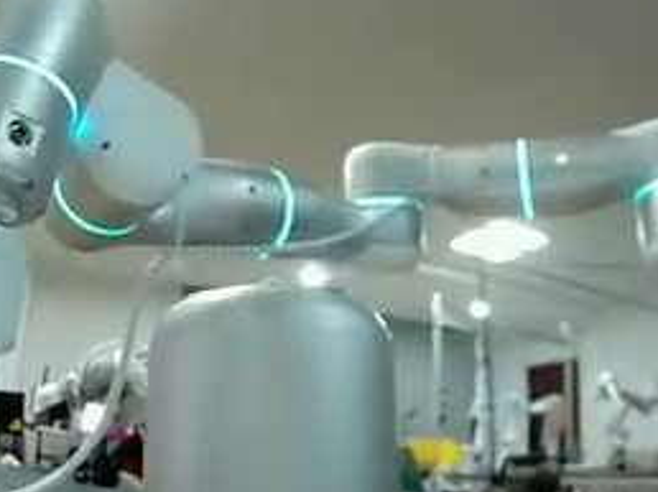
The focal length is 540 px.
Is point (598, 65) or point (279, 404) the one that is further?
point (598, 65)

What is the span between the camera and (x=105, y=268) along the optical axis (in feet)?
15.182

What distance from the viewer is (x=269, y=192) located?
54.4cm

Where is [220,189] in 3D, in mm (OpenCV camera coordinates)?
(-103, -55, 513)

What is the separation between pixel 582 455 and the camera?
4.608 metres

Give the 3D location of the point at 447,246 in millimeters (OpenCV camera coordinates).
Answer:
(1004, -13, 4519)

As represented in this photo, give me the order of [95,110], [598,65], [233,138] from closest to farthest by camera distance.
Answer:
[95,110], [598,65], [233,138]

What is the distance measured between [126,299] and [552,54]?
395.4cm

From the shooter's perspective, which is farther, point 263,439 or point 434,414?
point 434,414

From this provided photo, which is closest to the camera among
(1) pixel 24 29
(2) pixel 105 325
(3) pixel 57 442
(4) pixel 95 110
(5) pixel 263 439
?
(5) pixel 263 439

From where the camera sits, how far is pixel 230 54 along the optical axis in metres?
2.447

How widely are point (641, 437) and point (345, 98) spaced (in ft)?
10.543

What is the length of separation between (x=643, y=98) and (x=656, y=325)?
261.8cm

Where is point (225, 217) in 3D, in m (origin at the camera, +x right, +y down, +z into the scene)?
(-0.100, -0.028, 0.520)

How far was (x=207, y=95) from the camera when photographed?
274.2 centimetres

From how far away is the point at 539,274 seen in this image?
488.4cm

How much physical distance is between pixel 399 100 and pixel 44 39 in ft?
8.667

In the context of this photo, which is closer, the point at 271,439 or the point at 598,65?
the point at 271,439

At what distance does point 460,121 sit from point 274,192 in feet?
8.532

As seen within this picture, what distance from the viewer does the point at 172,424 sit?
0.284 ft

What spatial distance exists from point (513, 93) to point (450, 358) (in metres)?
3.032

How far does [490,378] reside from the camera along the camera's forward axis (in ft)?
16.160

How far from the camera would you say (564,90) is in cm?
260.3
